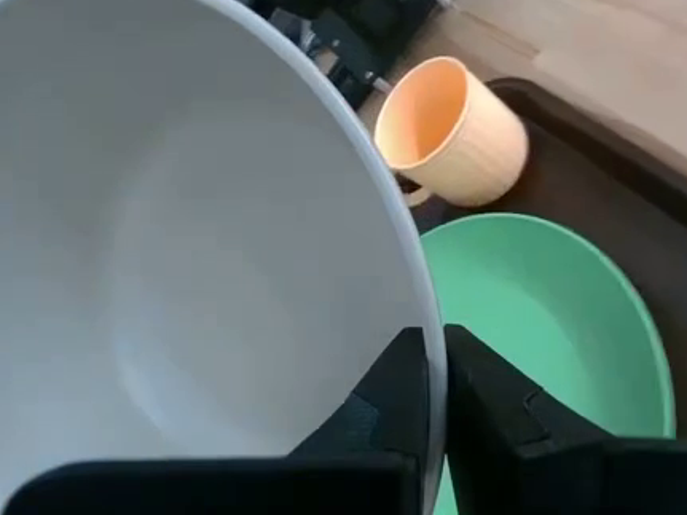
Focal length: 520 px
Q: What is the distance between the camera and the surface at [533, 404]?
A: 6.7cm
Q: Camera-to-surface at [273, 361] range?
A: 15.9cm
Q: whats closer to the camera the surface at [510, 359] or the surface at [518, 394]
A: The surface at [518, 394]
